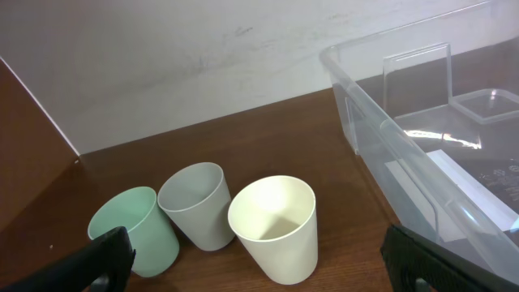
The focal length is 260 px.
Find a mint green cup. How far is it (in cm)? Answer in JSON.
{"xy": [130, 211], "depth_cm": 32.5}
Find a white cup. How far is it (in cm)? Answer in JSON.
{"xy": [193, 193], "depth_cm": 33.2}
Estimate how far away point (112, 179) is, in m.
0.535
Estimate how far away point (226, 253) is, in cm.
30.7
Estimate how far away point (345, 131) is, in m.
0.409
